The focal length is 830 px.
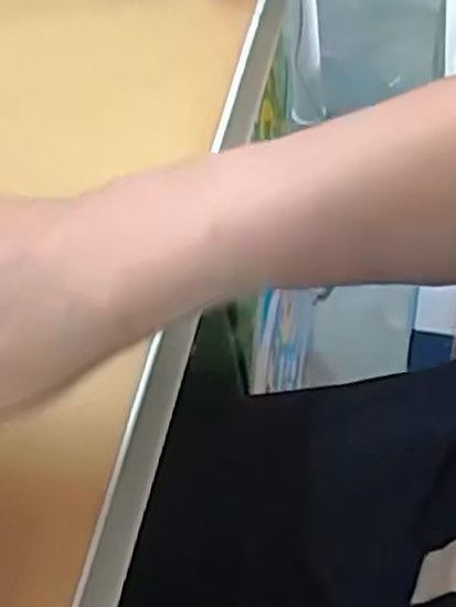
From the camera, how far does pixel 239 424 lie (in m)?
0.556

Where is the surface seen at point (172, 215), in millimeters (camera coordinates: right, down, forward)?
(-16, -26, 245)

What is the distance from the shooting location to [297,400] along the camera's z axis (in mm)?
564

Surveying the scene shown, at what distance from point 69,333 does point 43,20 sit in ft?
1.207

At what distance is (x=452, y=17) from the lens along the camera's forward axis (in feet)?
3.846

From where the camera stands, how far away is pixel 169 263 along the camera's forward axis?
0.787 ft

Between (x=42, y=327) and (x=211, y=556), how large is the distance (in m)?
0.315

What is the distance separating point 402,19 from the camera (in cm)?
142.9

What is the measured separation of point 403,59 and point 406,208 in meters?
1.166

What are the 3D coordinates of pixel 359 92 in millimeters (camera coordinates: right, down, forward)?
(211, -337, 1322)

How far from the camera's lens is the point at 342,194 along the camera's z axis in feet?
0.891

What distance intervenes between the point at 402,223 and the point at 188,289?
10.4 cm

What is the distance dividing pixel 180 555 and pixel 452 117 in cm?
32.0

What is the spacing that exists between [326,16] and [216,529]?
1.042 meters

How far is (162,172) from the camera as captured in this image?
10.43 inches

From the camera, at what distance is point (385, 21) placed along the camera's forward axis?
140.9 cm

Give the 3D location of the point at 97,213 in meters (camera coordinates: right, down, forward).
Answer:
(-0.037, -0.026, 0.244)

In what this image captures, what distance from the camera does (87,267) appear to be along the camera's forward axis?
23.2 cm
